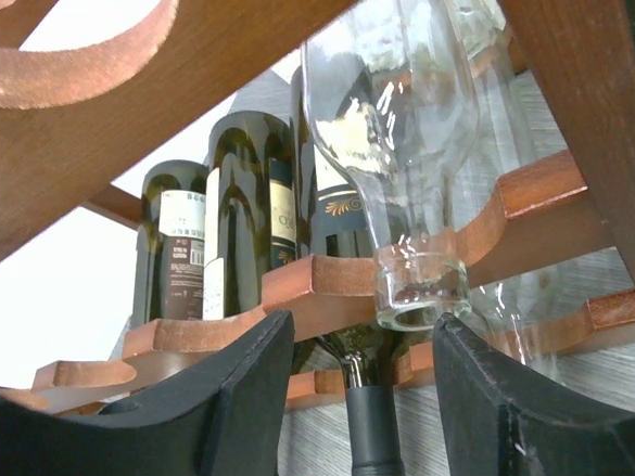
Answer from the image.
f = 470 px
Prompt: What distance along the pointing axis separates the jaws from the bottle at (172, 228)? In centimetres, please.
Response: 20.1

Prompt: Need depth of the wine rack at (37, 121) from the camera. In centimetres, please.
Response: 9.1

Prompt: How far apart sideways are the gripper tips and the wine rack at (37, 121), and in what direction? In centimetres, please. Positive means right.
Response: -6.2

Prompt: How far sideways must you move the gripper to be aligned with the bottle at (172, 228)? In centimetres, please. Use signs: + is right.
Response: -16.5

